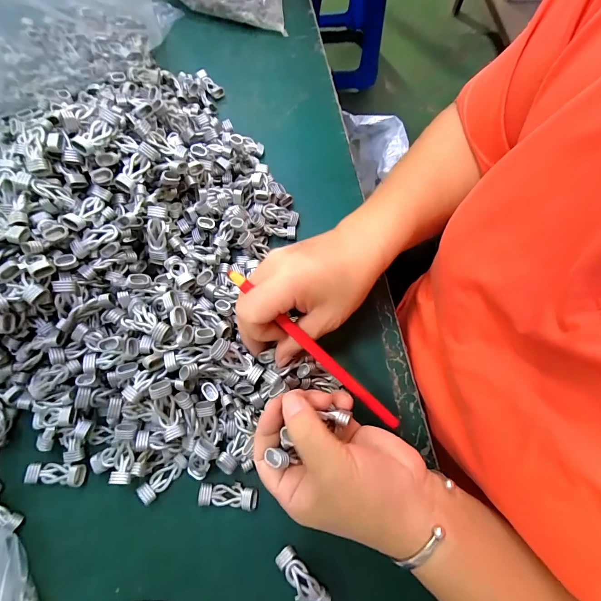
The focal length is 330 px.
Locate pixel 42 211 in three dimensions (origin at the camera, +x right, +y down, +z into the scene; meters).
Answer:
(-0.211, -0.073, 0.273)

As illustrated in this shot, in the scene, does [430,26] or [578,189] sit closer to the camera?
[578,189]

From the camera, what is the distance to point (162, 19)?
44.0 cm

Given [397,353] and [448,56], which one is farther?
[448,56]

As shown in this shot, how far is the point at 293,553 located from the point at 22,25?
0.60 m

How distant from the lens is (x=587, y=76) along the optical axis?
16.5 cm

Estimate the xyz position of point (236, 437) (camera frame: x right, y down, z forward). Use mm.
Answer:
(-50, 108, 264)

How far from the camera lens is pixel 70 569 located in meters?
0.25

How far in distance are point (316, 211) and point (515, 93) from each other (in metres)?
0.19

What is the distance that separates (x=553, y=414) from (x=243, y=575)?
23.7 cm

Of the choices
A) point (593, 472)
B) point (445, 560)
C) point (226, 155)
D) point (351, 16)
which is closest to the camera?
point (593, 472)

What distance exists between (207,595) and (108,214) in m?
0.30

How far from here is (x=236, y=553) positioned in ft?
0.82

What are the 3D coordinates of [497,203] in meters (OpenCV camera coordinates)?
(0.121, -0.060, 0.205)

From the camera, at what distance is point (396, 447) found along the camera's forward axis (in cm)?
21.3

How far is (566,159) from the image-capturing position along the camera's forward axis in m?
0.17

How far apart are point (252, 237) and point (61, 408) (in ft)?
0.69

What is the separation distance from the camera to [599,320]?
0.15 metres

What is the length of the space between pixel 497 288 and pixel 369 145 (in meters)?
0.49

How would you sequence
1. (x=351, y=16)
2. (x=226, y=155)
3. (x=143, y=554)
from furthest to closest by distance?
(x=351, y=16) → (x=226, y=155) → (x=143, y=554)

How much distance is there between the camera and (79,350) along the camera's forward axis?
0.874 ft

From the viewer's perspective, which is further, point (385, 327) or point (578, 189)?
point (385, 327)

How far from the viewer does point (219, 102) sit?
40.2 cm
